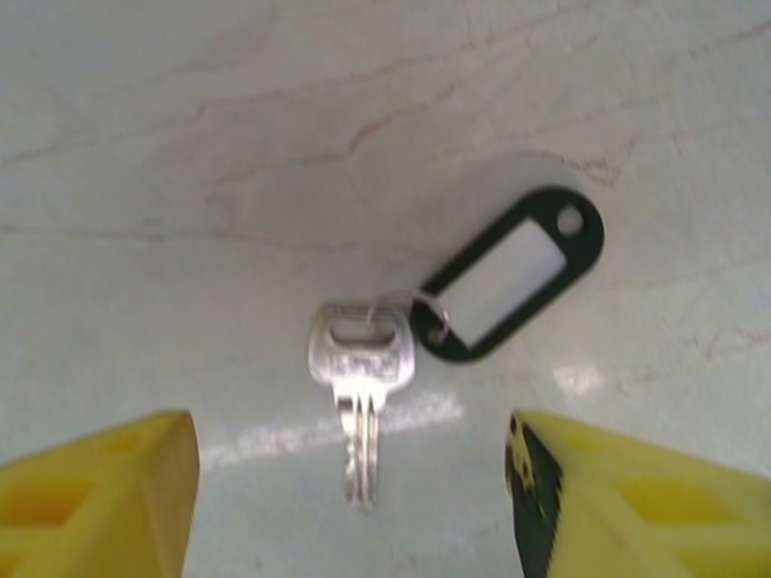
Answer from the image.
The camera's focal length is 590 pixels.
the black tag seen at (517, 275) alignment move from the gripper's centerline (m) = 0.038 to the right, 0.002 up
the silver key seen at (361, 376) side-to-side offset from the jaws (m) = 0.003 to the right
